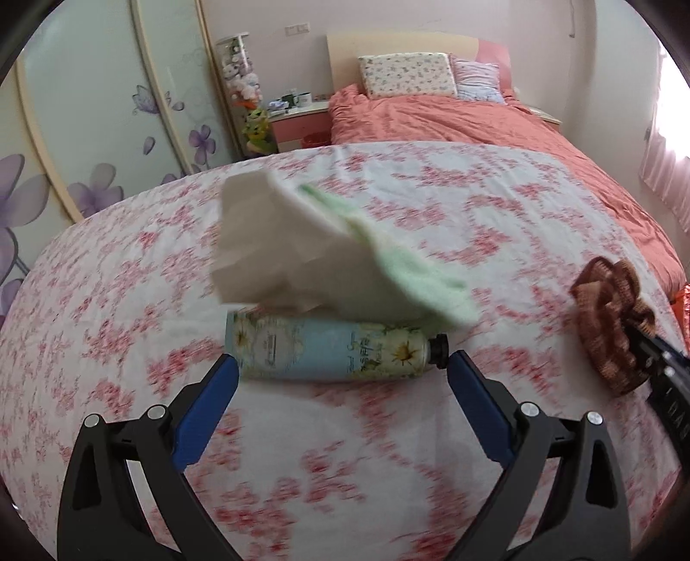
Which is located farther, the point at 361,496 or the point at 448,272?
the point at 448,272

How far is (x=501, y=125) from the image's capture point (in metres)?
1.10

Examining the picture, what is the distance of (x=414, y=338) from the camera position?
11.4cm

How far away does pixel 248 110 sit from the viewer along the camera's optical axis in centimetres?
160.8

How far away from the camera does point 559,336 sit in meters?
0.12

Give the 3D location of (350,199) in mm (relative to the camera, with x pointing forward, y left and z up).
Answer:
(226, -6, 73)

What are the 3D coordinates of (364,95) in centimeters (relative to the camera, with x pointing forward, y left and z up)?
(144.4, -13.4, 123.1)

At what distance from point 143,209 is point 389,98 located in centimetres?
163.4

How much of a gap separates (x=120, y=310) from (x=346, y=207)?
0.21 metres

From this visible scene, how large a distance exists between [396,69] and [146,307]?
77.25 inches

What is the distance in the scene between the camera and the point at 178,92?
3.401ft

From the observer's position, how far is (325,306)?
13.9cm

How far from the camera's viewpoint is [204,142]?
56.21 inches

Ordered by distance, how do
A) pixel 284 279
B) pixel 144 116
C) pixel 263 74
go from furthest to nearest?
pixel 263 74 > pixel 144 116 > pixel 284 279

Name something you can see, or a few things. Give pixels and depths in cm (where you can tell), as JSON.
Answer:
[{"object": "nightstand", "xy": [297, 117], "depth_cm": 152.4}, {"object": "pale blue flowered tube", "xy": [327, 351], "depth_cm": 11.7}, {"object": "white tissue", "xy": [268, 241], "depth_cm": 12.0}, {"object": "pale green sock", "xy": [401, 267], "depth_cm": 10.5}, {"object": "flowered wardrobe", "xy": [86, 142]}]

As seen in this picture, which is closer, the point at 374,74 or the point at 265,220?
the point at 265,220

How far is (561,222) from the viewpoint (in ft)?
0.60

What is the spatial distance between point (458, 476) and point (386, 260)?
103 millimetres
